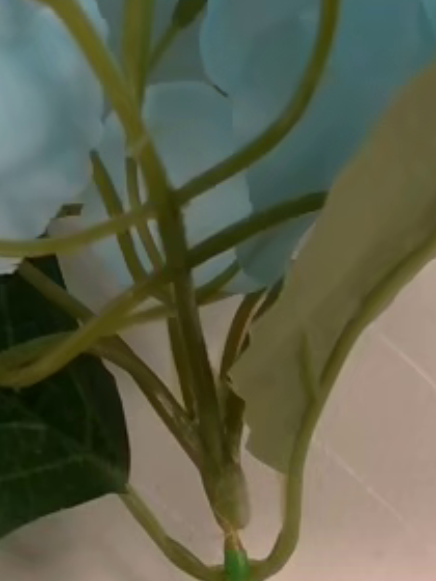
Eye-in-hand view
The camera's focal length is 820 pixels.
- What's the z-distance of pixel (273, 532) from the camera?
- Maybe 133 mm.
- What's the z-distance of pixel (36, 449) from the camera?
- Maybe 88 mm.
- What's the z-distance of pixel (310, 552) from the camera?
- Maybe 137 mm.
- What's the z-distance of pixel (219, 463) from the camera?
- Maybe 98 mm.
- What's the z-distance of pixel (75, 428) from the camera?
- Maybe 95 mm.
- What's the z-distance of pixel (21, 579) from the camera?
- Maybe 117 mm.
